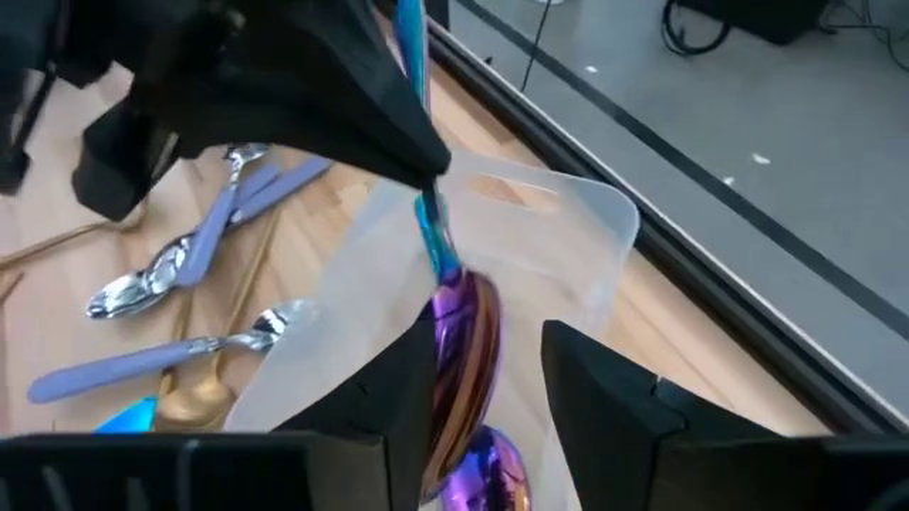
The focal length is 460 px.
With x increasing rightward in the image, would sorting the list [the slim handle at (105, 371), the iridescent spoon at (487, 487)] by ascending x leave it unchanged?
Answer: Yes
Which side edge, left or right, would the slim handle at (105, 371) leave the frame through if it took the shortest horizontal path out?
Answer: Left
